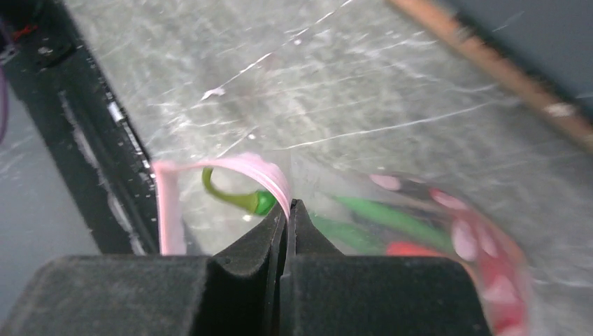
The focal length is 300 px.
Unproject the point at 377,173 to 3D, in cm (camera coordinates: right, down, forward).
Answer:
(9.6, 0.8, 38.2)

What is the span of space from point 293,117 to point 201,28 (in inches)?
7.43

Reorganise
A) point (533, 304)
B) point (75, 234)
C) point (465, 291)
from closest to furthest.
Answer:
point (465, 291) → point (533, 304) → point (75, 234)

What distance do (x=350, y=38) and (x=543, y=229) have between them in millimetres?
333

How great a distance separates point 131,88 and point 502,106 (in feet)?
1.633

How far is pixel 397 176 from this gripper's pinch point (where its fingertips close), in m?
0.261

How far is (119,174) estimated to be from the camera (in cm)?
41.8

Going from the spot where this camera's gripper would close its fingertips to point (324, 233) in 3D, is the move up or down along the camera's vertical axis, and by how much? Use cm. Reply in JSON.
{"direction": "down", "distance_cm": 6.5}

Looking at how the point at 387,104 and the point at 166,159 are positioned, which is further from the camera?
the point at 166,159

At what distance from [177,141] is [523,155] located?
0.443 meters

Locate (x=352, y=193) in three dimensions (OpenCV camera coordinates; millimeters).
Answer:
(64, 34, 382)

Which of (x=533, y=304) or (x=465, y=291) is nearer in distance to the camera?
(x=465, y=291)

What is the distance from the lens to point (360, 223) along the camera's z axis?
0.378 m

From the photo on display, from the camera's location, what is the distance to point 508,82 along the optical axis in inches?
14.34

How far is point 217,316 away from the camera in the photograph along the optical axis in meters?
0.037

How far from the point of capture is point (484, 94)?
0.377 meters

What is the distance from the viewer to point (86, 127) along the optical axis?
0.431 metres

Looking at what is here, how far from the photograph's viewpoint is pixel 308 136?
396mm

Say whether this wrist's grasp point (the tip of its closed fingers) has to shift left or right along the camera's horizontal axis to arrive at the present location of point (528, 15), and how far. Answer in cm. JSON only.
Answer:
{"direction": "right", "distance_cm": 11.2}

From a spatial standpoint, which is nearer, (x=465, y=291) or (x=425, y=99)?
(x=465, y=291)

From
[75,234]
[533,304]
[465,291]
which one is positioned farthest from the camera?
[75,234]

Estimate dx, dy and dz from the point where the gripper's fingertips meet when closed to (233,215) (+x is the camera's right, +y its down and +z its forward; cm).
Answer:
(-8.3, 4.6, 24.7)

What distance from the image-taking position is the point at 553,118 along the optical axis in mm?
357

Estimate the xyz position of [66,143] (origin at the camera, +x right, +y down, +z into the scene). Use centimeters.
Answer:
(-33.7, -3.2, 42.9)

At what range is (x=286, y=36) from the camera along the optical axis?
1.358 ft

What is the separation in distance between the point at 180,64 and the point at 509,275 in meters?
0.501

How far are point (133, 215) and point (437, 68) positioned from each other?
0.446 metres
